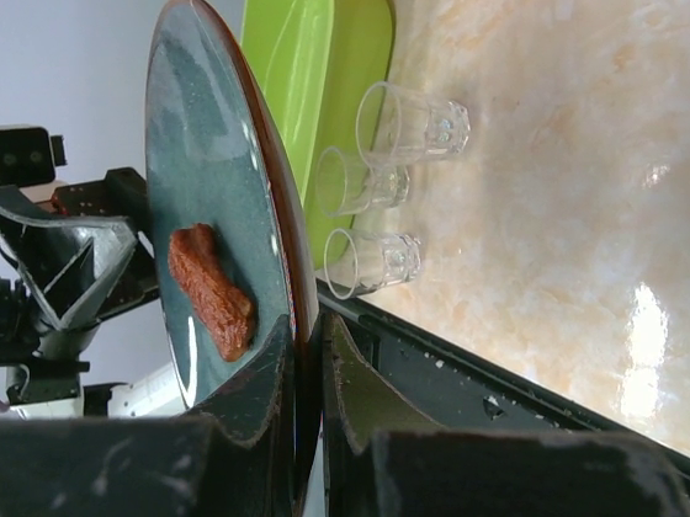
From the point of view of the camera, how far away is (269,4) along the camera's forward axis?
23.99 inches

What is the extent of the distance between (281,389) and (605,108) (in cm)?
27.5

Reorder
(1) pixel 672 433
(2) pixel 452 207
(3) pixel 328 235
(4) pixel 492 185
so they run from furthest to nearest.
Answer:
1. (3) pixel 328 235
2. (2) pixel 452 207
3. (4) pixel 492 185
4. (1) pixel 672 433

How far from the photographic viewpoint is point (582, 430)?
307 millimetres

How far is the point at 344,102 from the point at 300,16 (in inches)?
10.00

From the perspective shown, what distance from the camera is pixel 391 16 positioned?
45.1 cm

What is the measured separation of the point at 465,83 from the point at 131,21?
1.865ft

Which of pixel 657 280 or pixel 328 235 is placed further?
pixel 328 235

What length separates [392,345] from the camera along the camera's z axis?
0.491m

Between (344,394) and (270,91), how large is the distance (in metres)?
0.647

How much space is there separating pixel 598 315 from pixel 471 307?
0.110 m

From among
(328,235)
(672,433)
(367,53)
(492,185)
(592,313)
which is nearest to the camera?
(672,433)

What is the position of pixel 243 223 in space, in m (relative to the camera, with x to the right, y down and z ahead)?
(-0.039, -0.014, 0.186)

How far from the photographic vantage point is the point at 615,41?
275 mm

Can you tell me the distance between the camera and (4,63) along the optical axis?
638 millimetres

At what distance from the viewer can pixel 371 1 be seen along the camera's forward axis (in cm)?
42.6

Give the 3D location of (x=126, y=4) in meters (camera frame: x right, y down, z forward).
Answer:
(-0.325, -0.379, 0.698)

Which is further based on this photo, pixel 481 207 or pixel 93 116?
pixel 93 116

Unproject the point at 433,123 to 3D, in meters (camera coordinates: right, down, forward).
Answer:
(0.072, -0.111, 0.401)

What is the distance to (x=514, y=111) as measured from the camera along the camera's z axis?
13.44 inches

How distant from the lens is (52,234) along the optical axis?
27.7cm

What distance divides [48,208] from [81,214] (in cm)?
2.0

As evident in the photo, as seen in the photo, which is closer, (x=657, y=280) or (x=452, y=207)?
(x=657, y=280)
